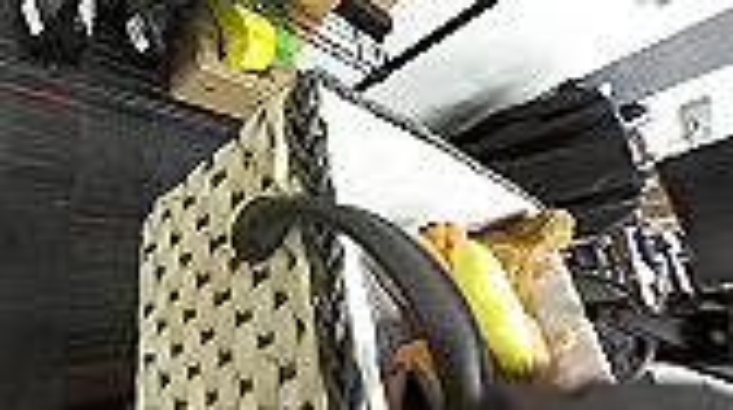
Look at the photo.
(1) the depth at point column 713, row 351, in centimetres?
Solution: Approximately 37.3 centimetres
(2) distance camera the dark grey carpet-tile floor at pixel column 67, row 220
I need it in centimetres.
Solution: Approximately 76.4 centimetres
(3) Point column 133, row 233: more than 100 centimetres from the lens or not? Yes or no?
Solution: No
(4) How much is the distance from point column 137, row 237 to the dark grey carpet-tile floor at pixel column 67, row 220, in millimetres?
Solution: Approximately 132 millimetres
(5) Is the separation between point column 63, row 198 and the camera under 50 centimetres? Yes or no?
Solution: No
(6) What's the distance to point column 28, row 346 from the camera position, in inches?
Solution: Approximately 26.3 inches
